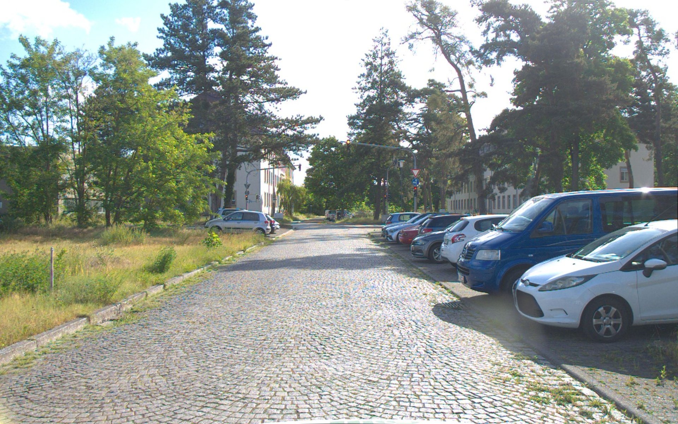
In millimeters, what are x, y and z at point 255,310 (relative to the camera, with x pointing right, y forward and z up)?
(-1391, 8898, -1517)

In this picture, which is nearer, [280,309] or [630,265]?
[630,265]

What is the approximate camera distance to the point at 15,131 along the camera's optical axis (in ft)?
100

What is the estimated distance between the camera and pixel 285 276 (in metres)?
13.4

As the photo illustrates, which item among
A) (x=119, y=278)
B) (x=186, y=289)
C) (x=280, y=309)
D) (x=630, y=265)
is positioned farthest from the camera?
(x=186, y=289)

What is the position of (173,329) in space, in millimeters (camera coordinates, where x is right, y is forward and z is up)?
(-2247, 7473, -1516)

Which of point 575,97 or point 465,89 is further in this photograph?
point 465,89

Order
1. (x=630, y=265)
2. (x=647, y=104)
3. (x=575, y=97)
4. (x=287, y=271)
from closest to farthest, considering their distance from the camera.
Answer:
1. (x=630, y=265)
2. (x=287, y=271)
3. (x=575, y=97)
4. (x=647, y=104)

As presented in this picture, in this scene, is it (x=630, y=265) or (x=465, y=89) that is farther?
(x=465, y=89)

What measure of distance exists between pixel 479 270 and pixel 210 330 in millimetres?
4811

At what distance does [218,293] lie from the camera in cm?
1092

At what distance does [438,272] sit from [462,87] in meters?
39.4

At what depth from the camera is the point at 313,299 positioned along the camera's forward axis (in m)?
10.0

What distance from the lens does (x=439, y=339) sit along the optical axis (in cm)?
718

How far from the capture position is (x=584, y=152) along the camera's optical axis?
43608mm

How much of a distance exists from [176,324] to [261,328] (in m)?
1.35

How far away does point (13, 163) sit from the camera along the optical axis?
2851 cm

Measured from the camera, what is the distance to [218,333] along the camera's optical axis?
7266 mm

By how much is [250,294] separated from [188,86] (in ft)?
145

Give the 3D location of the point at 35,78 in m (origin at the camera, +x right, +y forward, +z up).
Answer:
(-16.90, 31.12, 6.78)

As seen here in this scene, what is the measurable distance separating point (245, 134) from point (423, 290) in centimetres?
4206

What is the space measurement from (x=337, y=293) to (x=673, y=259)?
5.67 meters

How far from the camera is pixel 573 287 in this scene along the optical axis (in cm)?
732
